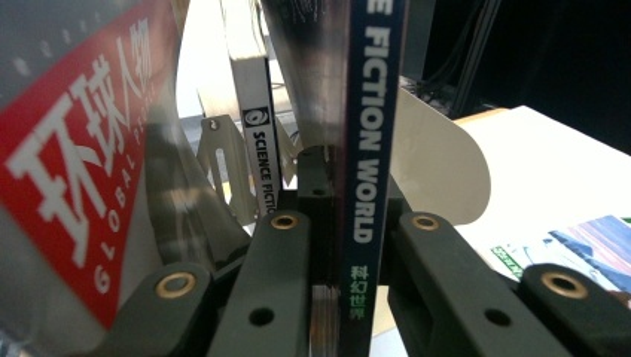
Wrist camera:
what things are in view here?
magazines, a dark gripper, metal bookends, a white table
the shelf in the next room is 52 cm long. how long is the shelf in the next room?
the shelf in the next room is 52 cm long.
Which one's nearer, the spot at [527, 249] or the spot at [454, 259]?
The spot at [454, 259].
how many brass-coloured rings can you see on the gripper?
there are four brass-coloured rings.
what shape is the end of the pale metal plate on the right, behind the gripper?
its end is rounded.
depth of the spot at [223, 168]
Around 12.0 inches.
